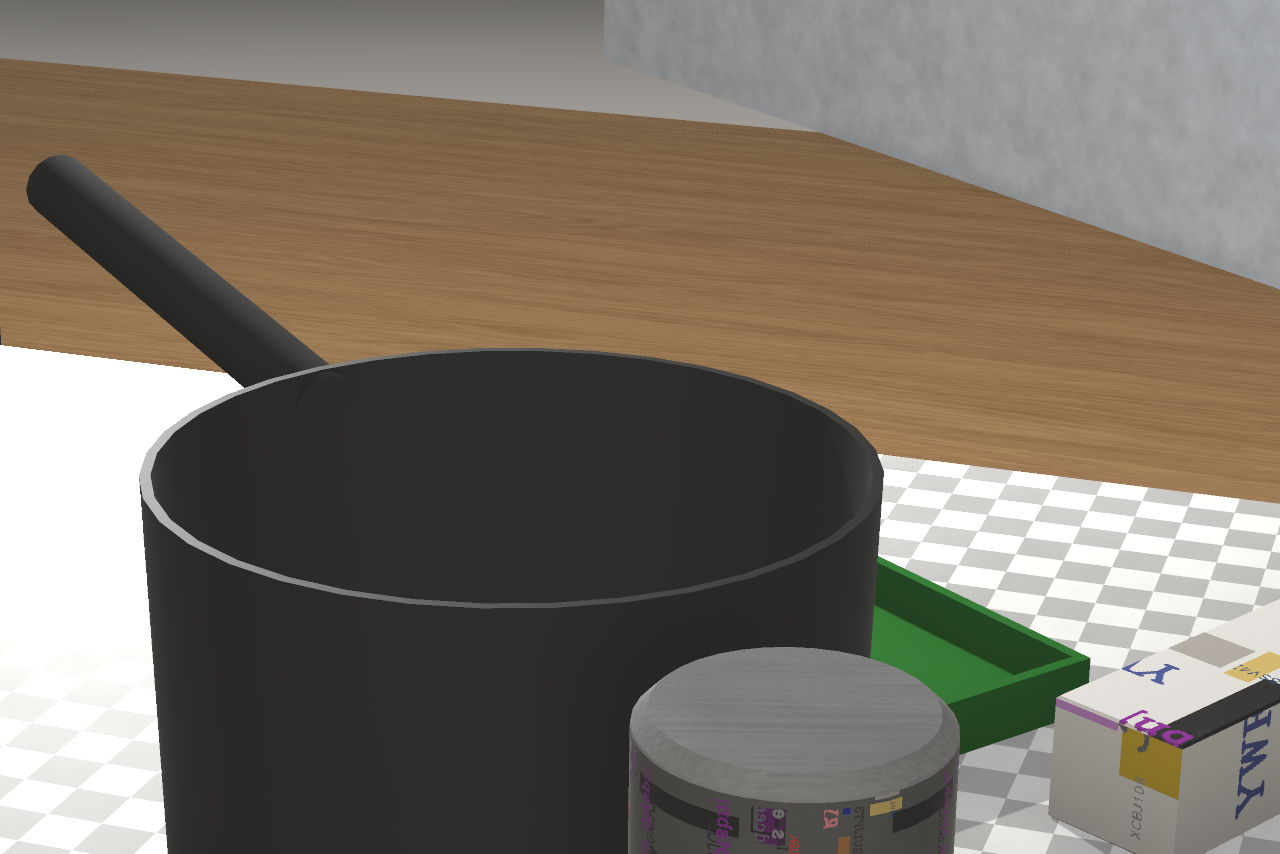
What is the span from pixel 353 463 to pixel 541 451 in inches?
2.29

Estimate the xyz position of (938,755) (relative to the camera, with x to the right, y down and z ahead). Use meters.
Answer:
(0.065, 0.072, 0.621)

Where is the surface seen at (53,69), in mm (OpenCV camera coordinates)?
(-1247, -760, 6041)

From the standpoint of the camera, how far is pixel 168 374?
3.913 feet

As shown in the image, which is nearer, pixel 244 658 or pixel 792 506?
pixel 244 658

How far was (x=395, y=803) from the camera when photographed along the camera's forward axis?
69.7 cm

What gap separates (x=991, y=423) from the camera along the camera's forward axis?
13.116ft

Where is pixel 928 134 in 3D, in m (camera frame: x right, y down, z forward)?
(0.541, -0.548, 5.326)

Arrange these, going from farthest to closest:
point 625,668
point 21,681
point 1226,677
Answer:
point 21,681
point 1226,677
point 625,668

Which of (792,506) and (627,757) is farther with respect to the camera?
(792,506)

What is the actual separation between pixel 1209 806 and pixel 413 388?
0.865ft

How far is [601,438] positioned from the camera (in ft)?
2.840

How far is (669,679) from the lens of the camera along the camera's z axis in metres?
0.650

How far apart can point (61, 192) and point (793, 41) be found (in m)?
4.768

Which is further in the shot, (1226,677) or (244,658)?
(1226,677)

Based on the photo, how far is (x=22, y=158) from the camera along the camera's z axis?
5.325 metres

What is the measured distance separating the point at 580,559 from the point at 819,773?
28.1cm

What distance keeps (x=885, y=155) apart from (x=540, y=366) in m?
4.634

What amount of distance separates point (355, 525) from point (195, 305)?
0.283ft

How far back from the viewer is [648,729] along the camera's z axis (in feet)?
2.062

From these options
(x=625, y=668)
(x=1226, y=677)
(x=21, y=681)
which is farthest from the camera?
(x=21, y=681)

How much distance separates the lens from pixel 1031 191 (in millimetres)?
5109

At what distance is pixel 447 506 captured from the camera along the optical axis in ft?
2.860
